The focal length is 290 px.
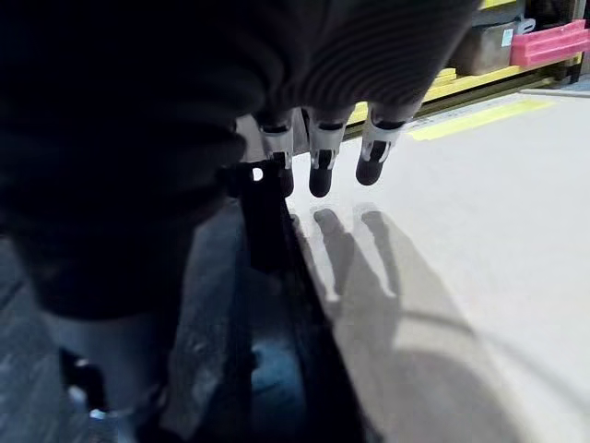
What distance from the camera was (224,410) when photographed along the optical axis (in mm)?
82

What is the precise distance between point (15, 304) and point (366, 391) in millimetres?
204

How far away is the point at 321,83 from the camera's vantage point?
79 mm

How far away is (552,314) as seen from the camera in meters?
0.084

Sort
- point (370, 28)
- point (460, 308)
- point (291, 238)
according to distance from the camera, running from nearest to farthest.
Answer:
1. point (370, 28)
2. point (460, 308)
3. point (291, 238)

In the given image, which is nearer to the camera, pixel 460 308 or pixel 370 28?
pixel 370 28

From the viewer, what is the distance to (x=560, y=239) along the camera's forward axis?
0.109 m

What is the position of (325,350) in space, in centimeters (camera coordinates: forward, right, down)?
(8.7, 1.3, 3.4)

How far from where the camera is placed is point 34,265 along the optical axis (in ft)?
0.220

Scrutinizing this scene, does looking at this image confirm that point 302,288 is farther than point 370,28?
Yes

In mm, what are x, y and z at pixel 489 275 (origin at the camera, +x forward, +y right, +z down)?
(104, 74, 14)

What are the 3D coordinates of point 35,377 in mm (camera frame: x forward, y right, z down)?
(89, -76, 44)

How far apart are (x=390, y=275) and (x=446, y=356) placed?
3.5 centimetres

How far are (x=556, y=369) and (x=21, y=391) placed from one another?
148 millimetres

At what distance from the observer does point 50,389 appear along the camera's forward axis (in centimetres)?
8.6

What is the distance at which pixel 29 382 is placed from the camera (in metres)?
0.088

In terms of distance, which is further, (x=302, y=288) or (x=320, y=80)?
(x=302, y=288)

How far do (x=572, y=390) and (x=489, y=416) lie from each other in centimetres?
2.0

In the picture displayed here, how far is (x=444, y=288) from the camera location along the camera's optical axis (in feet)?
0.331

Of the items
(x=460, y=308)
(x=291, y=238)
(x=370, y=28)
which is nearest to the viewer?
(x=370, y=28)

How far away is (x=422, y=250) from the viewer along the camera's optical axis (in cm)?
12.3

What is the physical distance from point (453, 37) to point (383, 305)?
0.077m

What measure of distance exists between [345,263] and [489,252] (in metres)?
0.056
